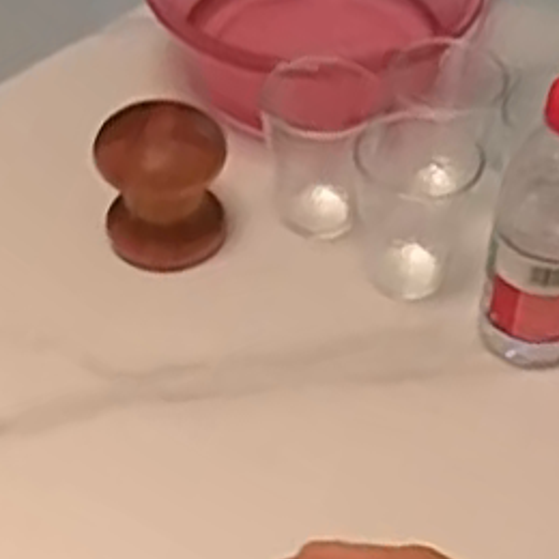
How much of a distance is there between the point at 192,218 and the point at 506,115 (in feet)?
0.628

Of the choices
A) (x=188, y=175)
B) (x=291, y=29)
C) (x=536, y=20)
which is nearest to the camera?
(x=188, y=175)

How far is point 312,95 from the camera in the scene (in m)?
0.736

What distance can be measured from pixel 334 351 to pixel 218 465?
0.092m

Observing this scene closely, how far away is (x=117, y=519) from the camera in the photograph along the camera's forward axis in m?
0.687

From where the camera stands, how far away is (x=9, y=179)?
81.5cm

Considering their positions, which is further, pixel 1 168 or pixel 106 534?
pixel 1 168

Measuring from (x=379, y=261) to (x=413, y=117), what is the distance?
0.294 ft

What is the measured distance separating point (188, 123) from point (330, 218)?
11.2 centimetres

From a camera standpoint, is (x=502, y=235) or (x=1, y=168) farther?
(x=1, y=168)

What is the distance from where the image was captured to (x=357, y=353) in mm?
706

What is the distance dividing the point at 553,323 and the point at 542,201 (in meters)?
0.068

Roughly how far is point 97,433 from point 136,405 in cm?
2.6

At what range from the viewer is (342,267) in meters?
0.767

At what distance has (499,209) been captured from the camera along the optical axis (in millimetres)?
684

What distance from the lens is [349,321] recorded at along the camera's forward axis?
761mm

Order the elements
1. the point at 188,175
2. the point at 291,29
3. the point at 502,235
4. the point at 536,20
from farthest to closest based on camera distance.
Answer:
1. the point at 291,29
2. the point at 536,20
3. the point at 188,175
4. the point at 502,235

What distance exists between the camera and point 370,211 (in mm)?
740

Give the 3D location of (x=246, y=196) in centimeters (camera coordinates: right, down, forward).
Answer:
(-2.1, -5.2, 79.6)

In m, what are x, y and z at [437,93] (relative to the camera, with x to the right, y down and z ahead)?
(0.100, -0.117, 0.790)

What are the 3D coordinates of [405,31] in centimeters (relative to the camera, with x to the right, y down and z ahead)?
(9.2, -18.1, 92.2)

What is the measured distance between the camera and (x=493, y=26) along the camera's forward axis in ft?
2.714

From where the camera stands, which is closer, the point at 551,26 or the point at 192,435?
the point at 192,435
